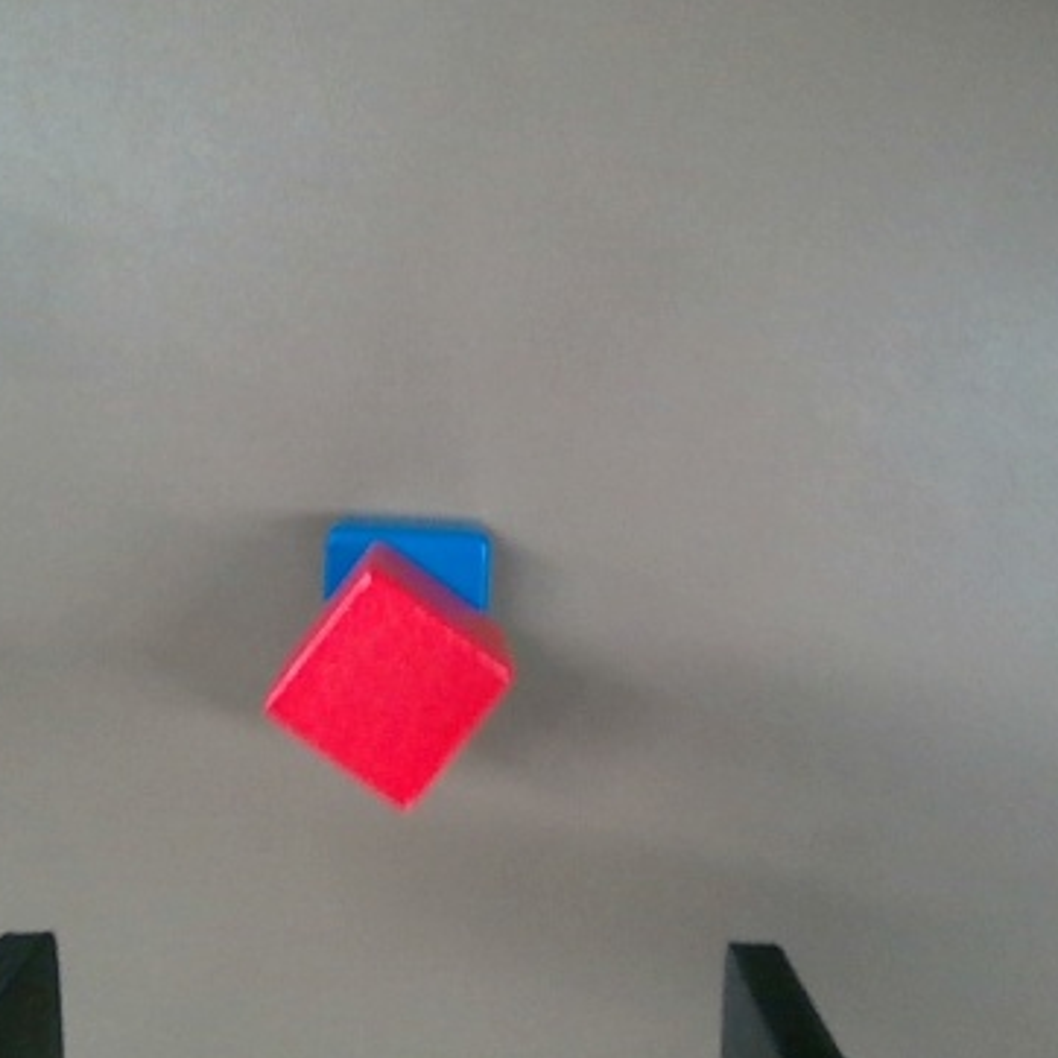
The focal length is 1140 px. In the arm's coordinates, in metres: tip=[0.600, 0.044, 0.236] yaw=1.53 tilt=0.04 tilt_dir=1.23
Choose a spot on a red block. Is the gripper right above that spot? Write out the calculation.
Red block: pixel (396, 676)
Going straight down, the gripper lands at: (414, 727)
Offset right in the image ≈ -0.005 m
Offset up in the image ≈ 0.013 m
Image right, in the arm's axes = (cos(yaw), sin(yaw)) = (cos(1.53), sin(1.53)) = (0.041, 0.999)
Image up, in the arm's axes = (-sin(yaw), cos(yaw)) = (-0.999, 0.041)
Move = offset right * image right + offset up * image up = -0.005 * (0.041, 0.999) + 0.013 * (-0.999, 0.041) = (-0.013, -0.004) m
Target = tip + move = (0.600, 0.044) + (-0.013, -0.004) = (0.587, 0.040) m
Distance to move = sqrt((-0.013)^2 + (-0.004)^2) = 0.014 m
Lined up (within 0.02 m)? 0.014 < 0.02, so yes
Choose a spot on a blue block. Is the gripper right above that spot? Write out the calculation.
Blue block: pixel (448, 550)
Going straight down, the gripper lands at: (414, 727)
Offset right in the image ≈ 0.010 m
Offset up in the image ≈ 0.038 m
Image right, in the arm's axes = (cos(yaw), sin(yaw)) = (cos(1.53), sin(1.53)) = (0.041, 0.999)
Image up, in the arm's axes = (-sin(yaw), cos(yaw)) = (-0.999, 0.041)
Move = offset right * image right + offset up * image up = 0.010 * (0.041, 0.999) + 0.038 * (-0.999, 0.041) = (-0.038, 0.012) m
Target = tip + move = (0.600, 0.044) + (-0.038, 0.012) = (0.562, 0.056) m
Distance to move = sqrt((-0.038)^2 + 0.012^2) = 0.040 m
Lined up (within 0.02 m)? 0.040 >= 0.02, so no
